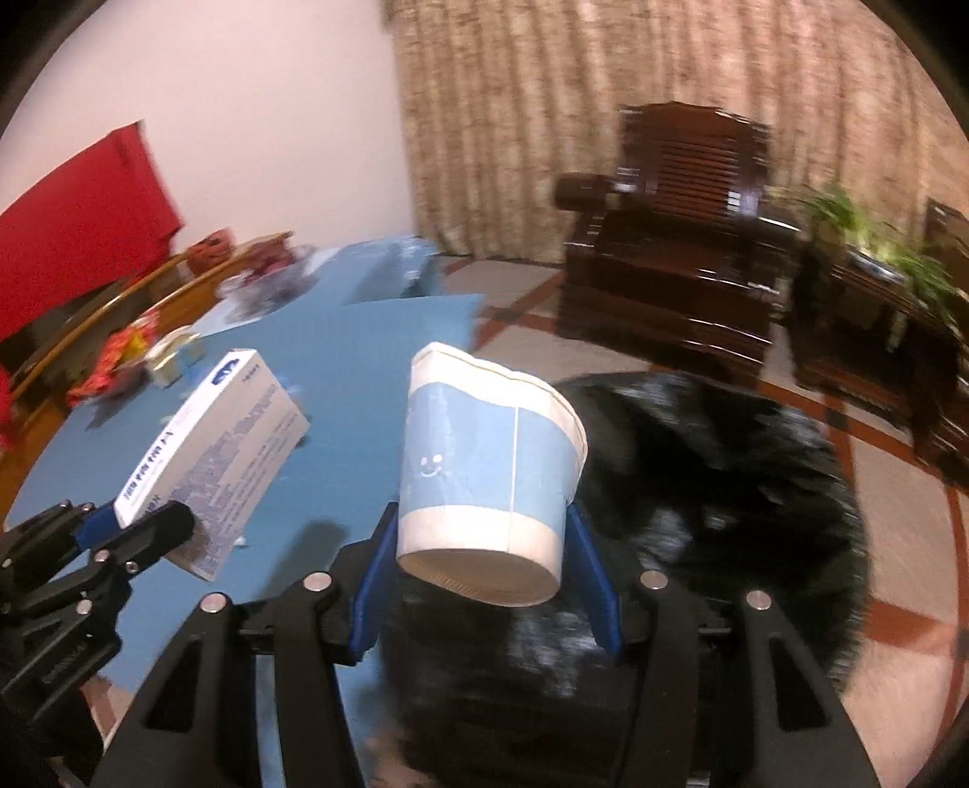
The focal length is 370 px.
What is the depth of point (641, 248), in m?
1.188
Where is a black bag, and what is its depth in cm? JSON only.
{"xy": [714, 485], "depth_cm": 28.6}
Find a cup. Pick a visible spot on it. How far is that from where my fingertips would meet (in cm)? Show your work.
Where the fingertips would meet: at (487, 516), depth ~ 12.9 cm
Cup: at (490, 478), depth ~ 10.4 cm
Ahead = object depth - fingertip depth = 10.4 - 12.9 = -2.5 cm
Right of the fingertips ~ 0.1 cm
Down from the fingertips ~ -1.8 cm
Distance = sqrt(ahead**2 + right**2 + down**2) = sqrt((-2.5)**2 + 0.1**2 + (-1.8)**2) = 3.1 cm
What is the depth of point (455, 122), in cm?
182.3
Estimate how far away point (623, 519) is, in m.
0.347
